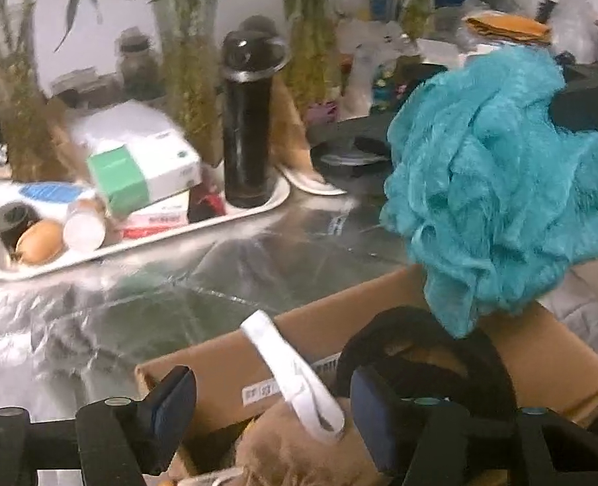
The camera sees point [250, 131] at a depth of 60.4 cm.
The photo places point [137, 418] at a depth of 9.8 cm.
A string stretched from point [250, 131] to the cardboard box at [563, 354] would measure 44.8 cm.
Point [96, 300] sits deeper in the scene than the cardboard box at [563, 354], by 22.4 cm.
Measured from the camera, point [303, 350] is 31.8 cm away.
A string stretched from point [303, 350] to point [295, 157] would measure 43.1 cm.
